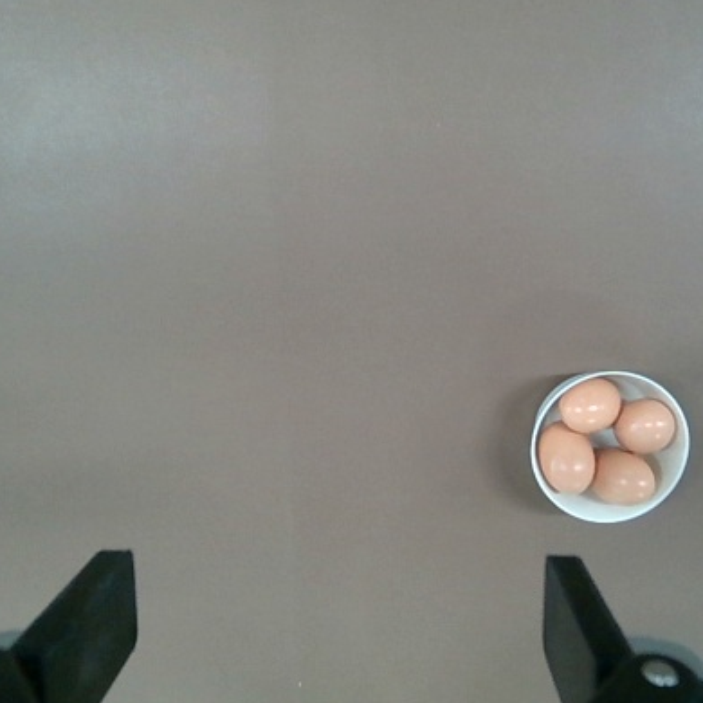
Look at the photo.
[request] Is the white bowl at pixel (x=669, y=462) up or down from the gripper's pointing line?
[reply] down
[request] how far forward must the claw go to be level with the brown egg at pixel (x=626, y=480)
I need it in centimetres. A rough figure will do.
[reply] around 34 centimetres
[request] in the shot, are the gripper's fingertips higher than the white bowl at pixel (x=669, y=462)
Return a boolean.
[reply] false
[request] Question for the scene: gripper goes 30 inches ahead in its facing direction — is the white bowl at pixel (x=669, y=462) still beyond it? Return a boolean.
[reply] false
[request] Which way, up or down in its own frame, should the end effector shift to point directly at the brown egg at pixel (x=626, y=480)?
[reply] down
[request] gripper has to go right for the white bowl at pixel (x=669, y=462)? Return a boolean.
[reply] true
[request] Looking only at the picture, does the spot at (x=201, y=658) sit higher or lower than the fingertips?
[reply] lower
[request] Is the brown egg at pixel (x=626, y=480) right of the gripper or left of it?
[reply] right
